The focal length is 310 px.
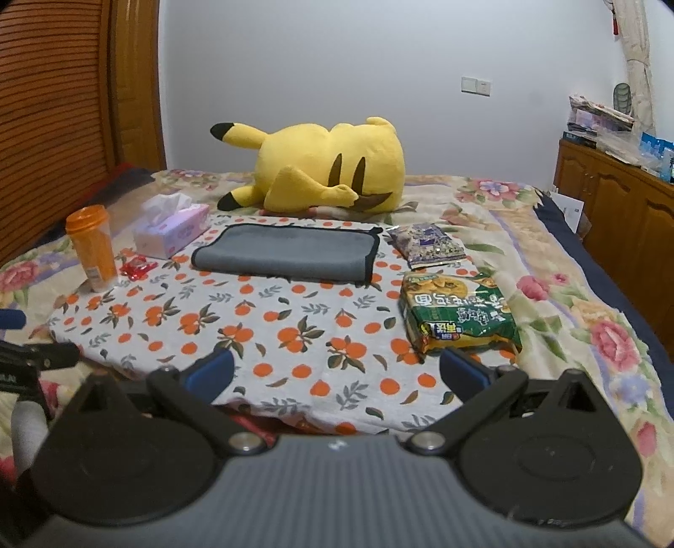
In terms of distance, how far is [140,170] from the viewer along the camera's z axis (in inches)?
36.27

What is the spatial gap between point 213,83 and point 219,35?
1.081 feet

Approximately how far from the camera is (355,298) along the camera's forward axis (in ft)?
1.426

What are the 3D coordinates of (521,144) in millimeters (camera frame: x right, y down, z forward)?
(1081, -772, 1490)

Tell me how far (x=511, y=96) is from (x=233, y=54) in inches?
64.90

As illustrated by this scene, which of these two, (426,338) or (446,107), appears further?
(446,107)

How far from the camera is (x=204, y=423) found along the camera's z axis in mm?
60

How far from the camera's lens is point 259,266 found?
47.6 cm

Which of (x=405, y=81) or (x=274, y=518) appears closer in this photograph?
(x=274, y=518)

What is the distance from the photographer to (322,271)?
46.4cm

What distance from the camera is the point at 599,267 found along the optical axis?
579 millimetres

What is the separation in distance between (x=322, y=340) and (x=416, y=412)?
0.139 m

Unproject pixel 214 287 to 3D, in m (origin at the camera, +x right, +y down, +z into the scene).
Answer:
(-0.186, 0.018, 0.444)

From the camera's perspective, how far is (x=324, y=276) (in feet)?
1.528

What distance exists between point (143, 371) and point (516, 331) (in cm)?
44.2

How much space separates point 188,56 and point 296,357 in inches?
81.83

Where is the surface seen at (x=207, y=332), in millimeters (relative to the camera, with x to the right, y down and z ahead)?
(-162, 70, 361)

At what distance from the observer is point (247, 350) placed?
33.8cm

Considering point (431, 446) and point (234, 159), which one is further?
point (234, 159)

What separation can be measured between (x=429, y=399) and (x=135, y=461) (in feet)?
0.944

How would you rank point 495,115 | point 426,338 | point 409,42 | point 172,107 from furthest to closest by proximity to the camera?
point 172,107 → point 495,115 → point 409,42 → point 426,338

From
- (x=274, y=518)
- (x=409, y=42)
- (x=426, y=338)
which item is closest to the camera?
(x=274, y=518)

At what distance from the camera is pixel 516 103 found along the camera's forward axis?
4.501 feet
